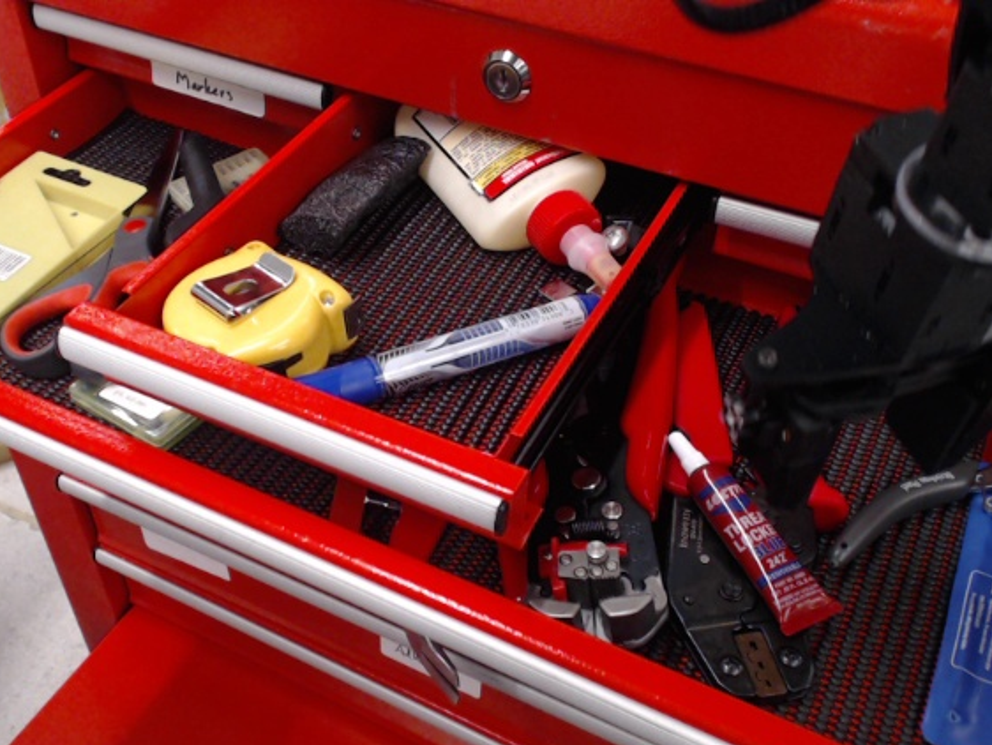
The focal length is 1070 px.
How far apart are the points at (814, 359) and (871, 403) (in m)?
0.035
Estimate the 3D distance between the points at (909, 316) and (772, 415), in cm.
4.4
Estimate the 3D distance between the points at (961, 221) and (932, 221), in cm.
0.6
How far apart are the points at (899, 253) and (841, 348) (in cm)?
2.9
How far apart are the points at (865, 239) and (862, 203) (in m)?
0.009
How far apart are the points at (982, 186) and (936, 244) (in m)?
0.015
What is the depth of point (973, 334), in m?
0.277
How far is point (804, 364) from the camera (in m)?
0.279
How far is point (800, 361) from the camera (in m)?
0.280
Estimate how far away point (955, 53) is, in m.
0.238
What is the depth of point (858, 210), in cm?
27.7
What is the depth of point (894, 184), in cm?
26.1
